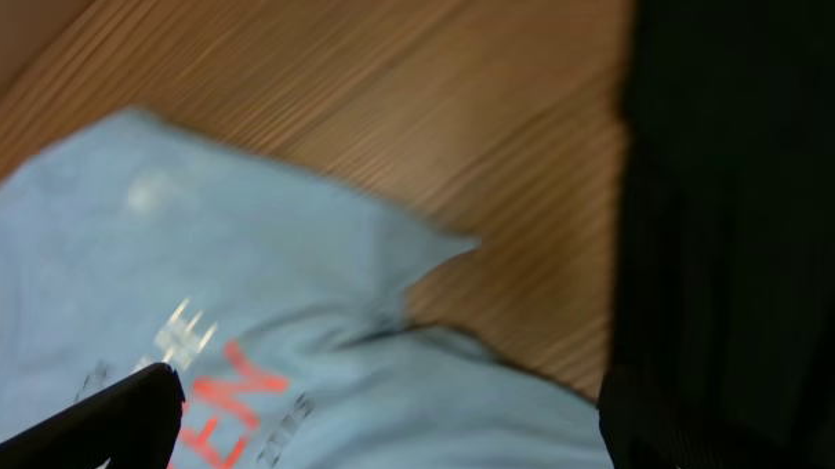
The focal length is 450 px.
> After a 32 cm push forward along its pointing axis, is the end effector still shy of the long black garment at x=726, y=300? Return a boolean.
False
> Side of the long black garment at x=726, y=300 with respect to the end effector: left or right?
Right.
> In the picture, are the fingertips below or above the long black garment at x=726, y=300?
Below.
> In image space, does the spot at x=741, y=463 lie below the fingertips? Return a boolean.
True.
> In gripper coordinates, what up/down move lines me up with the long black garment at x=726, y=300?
7.8 cm down.
